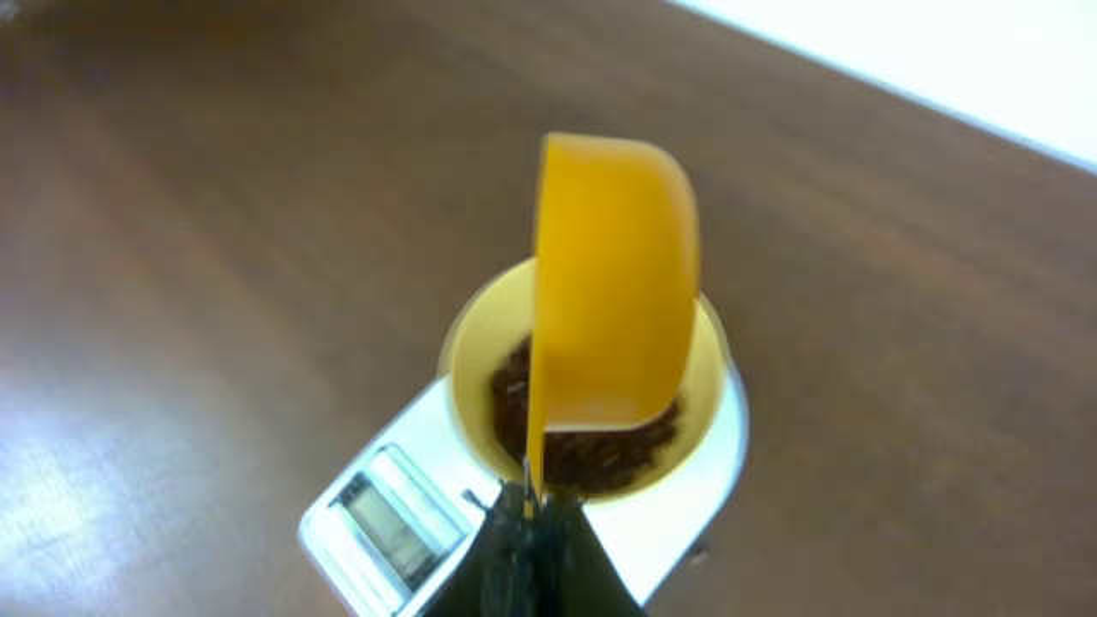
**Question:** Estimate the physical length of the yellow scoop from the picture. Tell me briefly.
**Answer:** Looks like 2.4 inches.

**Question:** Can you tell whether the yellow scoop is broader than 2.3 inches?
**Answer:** No.

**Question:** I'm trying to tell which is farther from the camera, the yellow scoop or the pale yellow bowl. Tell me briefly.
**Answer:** the pale yellow bowl

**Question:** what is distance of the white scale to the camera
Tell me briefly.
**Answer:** 11.0 inches or so.

